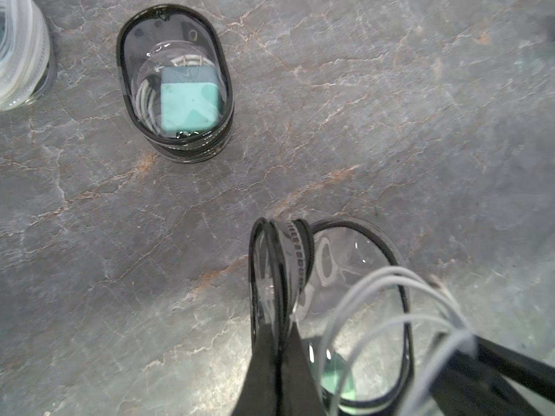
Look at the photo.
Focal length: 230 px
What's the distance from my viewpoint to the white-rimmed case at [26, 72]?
16.4cm.

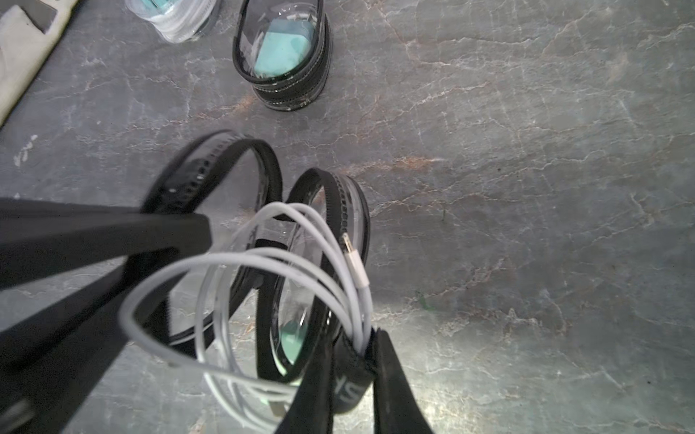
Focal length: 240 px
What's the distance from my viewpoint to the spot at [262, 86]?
19.6cm.

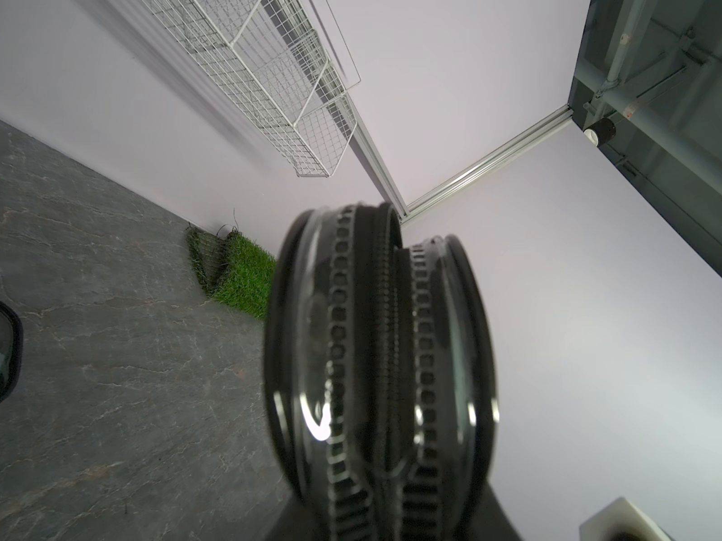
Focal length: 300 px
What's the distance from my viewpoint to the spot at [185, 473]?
39.3cm.

